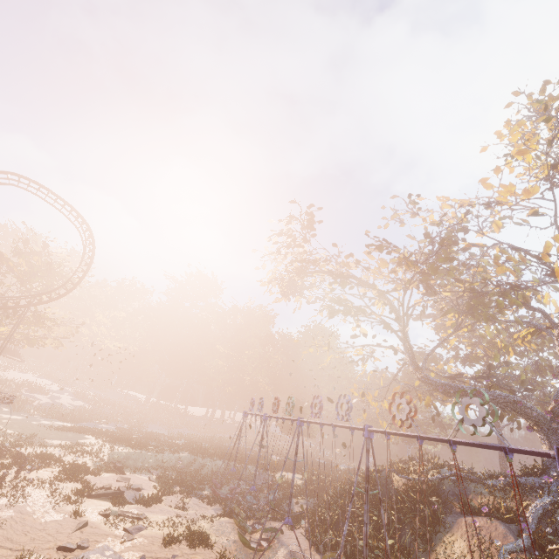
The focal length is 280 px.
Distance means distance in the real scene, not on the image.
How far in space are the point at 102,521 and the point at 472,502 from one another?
19068mm

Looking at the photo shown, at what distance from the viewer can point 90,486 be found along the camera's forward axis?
17703 mm

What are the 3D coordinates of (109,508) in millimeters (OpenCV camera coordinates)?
(-9098, 12279, 14969)

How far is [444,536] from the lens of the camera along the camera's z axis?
45.0ft

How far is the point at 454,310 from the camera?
21.9 meters

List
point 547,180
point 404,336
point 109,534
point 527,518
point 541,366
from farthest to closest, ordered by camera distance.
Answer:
point 541,366
point 547,180
point 404,336
point 527,518
point 109,534

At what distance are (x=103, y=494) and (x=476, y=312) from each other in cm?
2671

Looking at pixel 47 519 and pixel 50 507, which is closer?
pixel 47 519

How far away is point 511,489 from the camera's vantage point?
16.4 metres

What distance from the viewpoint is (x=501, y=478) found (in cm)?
1680

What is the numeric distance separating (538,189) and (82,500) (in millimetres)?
37807

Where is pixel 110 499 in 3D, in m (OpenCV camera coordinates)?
(-10.03, 13.04, 16.59)

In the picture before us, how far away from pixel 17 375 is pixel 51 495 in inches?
2125

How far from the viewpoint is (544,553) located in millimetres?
12211

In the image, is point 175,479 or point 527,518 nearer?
point 527,518

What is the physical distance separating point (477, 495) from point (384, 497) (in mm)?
5135

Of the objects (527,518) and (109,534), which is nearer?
(109,534)

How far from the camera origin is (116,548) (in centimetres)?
1166

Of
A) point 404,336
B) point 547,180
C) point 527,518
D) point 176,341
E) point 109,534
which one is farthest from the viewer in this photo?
point 176,341

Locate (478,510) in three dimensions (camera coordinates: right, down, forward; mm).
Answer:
(10359, 12043, 14570)

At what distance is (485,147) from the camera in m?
29.1

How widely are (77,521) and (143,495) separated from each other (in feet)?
14.7

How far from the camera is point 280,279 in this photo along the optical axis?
113 feet
